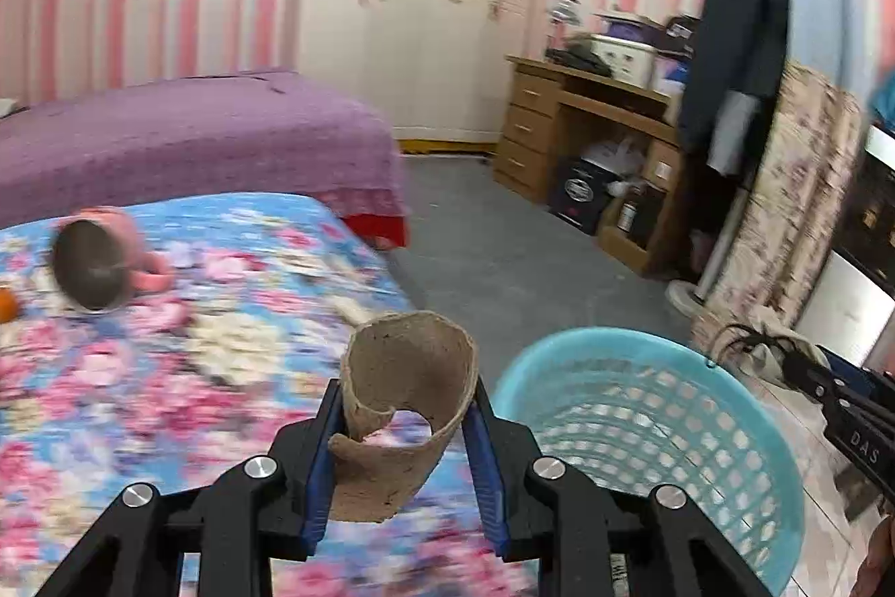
Before the grasp: does the torn brown pulp cup fit within a 1 centimetre grip aperture? (Y/N)

N

At what distance from the camera does the floral bedspread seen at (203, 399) appear in cm?

21.3 centimetres

Of the tipped pink mug and the torn brown pulp cup, which sits deeper in the scene?

the tipped pink mug

The perforated basket seen at (660, 417) from the torn brown pulp cup seen at (404, 399), distance in cm?

30.9 centimetres

